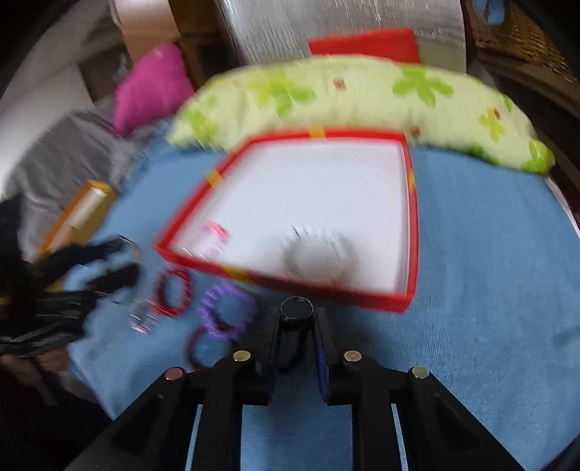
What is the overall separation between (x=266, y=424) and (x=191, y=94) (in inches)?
35.97

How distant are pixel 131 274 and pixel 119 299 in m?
0.15

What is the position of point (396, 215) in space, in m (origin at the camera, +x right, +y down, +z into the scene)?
(0.103, -0.040, 0.206)

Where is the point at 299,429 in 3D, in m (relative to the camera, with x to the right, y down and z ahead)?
(0.004, 0.120, 0.119)

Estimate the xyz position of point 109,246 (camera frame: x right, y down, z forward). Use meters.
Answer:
(-0.182, -0.009, 0.164)

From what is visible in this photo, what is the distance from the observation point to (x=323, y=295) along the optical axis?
166 mm

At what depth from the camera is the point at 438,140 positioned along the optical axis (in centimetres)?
25.4

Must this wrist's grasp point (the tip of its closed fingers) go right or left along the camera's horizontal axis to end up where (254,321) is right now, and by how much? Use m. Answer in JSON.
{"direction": "left", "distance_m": 0.033}

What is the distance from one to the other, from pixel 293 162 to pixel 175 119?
2.071ft

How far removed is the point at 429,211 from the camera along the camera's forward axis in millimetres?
207

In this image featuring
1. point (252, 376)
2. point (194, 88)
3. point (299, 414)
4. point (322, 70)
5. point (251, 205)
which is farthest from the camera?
point (194, 88)

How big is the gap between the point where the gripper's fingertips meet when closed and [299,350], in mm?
38

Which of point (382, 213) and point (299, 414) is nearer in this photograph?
point (299, 414)

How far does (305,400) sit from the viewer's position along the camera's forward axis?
5.16 inches

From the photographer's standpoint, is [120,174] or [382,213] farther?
[120,174]

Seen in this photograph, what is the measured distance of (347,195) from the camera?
0.24m

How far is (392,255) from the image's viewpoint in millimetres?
182

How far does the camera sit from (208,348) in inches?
6.67

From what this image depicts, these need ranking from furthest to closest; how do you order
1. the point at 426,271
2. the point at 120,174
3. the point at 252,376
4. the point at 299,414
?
1. the point at 120,174
2. the point at 426,271
3. the point at 299,414
4. the point at 252,376

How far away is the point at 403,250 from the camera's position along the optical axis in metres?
0.18

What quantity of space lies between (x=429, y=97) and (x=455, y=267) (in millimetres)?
258

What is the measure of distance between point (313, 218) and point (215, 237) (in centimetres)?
11.3

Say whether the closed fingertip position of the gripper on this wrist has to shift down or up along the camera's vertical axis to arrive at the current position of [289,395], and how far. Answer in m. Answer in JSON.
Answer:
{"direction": "down", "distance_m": 0.063}

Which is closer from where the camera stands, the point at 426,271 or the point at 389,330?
the point at 389,330

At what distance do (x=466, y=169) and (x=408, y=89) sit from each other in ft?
0.48

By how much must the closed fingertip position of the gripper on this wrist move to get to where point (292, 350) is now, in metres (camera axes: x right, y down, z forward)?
(-0.002, 0.033, 0.024)

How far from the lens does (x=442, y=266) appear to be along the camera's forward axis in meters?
0.17
